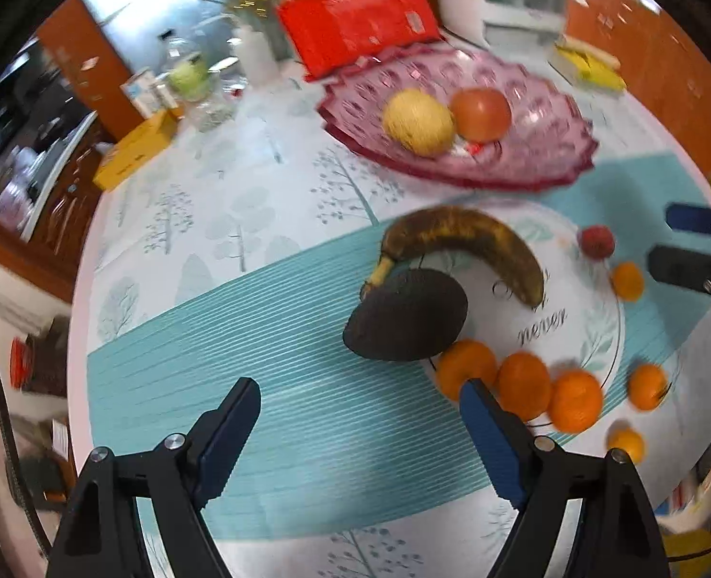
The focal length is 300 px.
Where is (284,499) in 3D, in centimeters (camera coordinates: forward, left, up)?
(17.4, 5.4, -15.6)

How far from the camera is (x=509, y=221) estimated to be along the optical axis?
0.765ft

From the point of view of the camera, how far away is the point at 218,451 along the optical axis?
7.0cm

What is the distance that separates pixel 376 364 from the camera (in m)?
0.206

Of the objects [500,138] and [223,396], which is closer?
[223,396]

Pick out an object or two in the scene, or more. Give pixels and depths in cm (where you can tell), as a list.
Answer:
- red tomato [481,113]: 23.4 cm
- yellow pear [417,121]: 22.6 cm
- brown banana [473,247]: 21.1 cm
- dark avocado [406,315]: 16.7 cm
- pink glass fruit bowl [540,138]
- small red fruit [596,240]: 18.7 cm

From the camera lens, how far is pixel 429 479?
16.6 centimetres

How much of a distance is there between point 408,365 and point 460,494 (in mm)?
103

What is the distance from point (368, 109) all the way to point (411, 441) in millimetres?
314

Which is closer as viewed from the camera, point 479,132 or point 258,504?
point 258,504

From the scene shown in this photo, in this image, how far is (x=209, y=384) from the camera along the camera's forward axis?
0.221 meters

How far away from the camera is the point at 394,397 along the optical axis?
7.65 inches

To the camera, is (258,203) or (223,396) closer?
(223,396)

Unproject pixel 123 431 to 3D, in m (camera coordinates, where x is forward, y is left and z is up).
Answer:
(0.214, 0.249, -0.148)

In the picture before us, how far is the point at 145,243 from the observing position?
309 mm

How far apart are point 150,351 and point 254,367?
13.3 centimetres

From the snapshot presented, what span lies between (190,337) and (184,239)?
0.401 feet

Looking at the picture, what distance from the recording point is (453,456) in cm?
17.0
